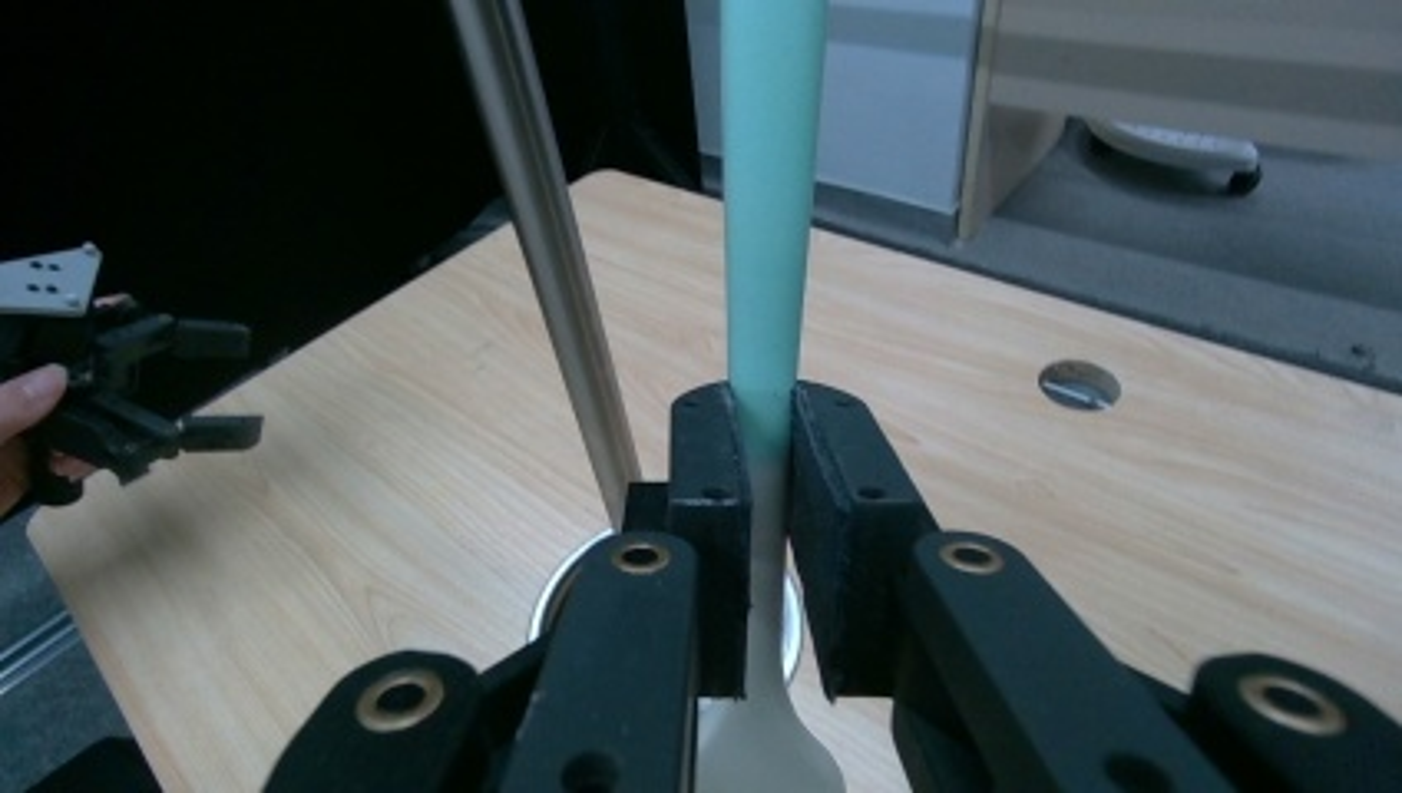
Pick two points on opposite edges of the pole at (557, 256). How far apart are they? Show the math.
Actual size ≈ 1.9 cm
Opposite edges: (525, 266), (582, 250)
Size in pixels = √((582 − 525)² + (266 − 250)²) = 59 px
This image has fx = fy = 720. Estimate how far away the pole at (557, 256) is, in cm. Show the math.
Depth = focal length × actual size ÷ size in pixels = 720 × 1.9 ÷ 59 = 23.2 cm
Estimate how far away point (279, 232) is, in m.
1.336
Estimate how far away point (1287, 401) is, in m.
0.442
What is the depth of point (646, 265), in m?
0.655
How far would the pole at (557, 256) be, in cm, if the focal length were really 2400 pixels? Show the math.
Depth = focal length × actual size ÷ size in pixels = 2400 × 1.9 ÷ 59 = 77.3 cm
